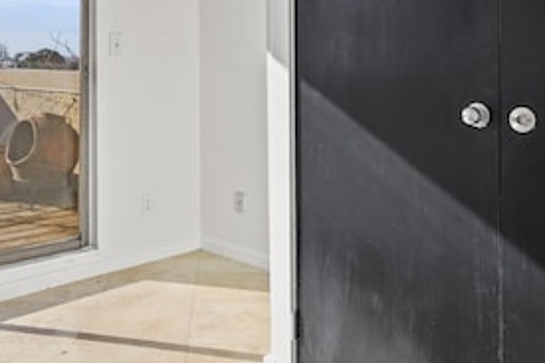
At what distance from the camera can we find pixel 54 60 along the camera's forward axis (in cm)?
346

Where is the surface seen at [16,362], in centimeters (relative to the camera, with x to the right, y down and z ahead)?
(-101, 70, 261)

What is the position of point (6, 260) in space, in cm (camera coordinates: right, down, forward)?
(-139, 40, 341)

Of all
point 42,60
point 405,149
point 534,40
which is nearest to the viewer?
point 534,40

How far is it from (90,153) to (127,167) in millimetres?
258

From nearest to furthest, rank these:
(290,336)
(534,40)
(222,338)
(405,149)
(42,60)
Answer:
(534,40)
(405,149)
(290,336)
(222,338)
(42,60)

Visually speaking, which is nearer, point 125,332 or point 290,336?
point 290,336

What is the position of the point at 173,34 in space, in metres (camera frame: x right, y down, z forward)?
(-0.62, -0.93, 3.94)

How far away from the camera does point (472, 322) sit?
194 cm

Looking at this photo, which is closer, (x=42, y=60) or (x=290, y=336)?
(x=290, y=336)

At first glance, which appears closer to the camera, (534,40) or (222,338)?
(534,40)

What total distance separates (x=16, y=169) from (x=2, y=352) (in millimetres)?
1087

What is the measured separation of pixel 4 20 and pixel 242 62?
1377 millimetres

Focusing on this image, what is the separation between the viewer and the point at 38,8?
3.34m

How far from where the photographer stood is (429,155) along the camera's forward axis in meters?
1.97

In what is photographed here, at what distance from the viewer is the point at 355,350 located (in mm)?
2235

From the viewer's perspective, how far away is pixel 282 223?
2383mm

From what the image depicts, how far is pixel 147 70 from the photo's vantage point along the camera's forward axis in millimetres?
3826

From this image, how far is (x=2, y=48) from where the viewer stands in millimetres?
3233

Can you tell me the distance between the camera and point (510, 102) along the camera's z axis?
1779 mm

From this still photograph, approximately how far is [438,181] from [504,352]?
49 cm

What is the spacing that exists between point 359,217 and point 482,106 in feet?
1.84

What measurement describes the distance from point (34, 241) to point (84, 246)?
28 centimetres
